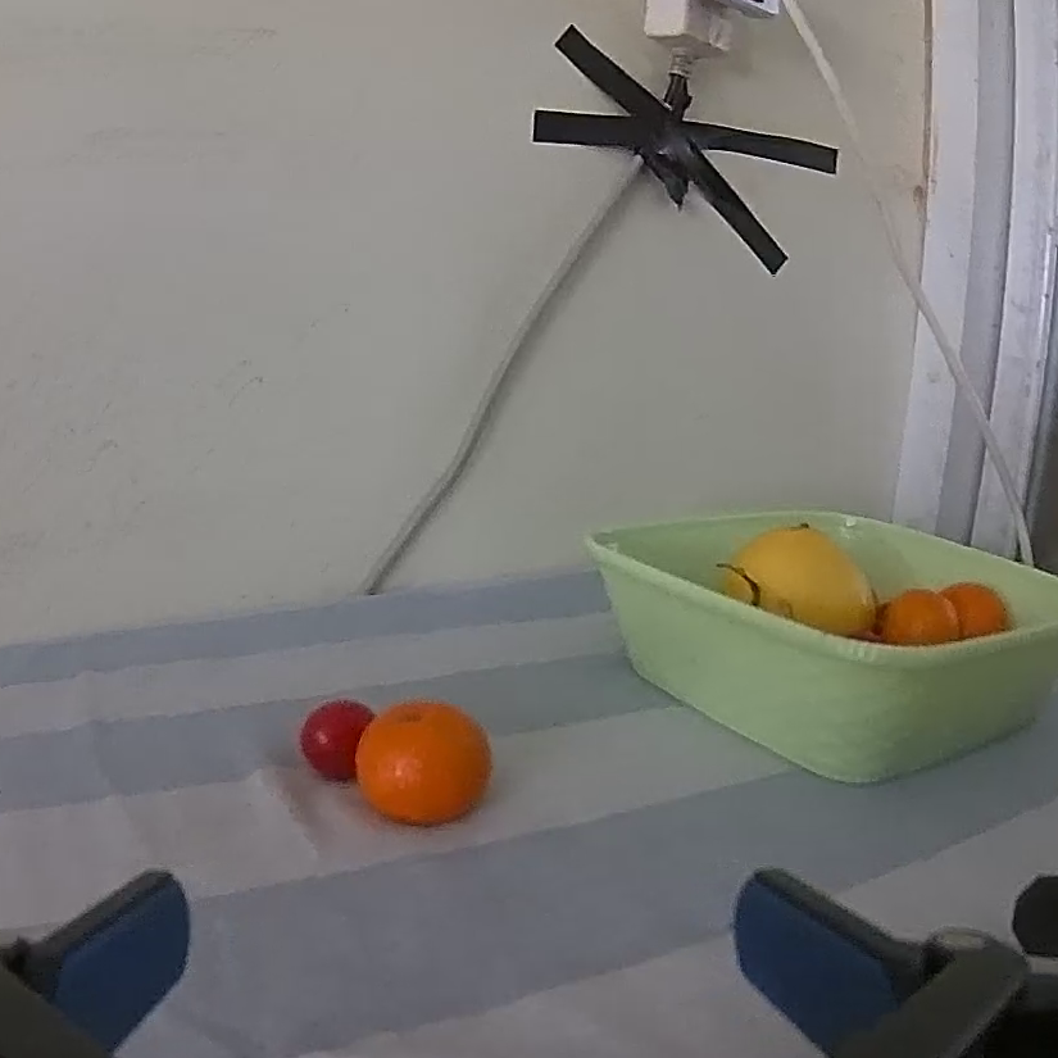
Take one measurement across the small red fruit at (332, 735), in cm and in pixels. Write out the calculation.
Actual size ≈ 2.5 cm
Opposite edges: (319, 776), (344, 699)
Apparent size = √((344 − 319)² + (776 − 699)²) = 81 px
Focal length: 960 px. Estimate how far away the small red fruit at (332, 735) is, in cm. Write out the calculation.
Depth = focal length × actual size ÷ apparent size = 960 × 2.5 ÷ 81 = 29.6 cm
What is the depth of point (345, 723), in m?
0.286
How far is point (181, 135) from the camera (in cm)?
37.5
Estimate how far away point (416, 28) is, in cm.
40.0
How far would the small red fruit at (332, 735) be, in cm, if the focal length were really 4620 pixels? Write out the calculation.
Depth = focal length × actual size ÷ apparent size = 4620 × 2.5 ÷ 81 = 142.6 cm
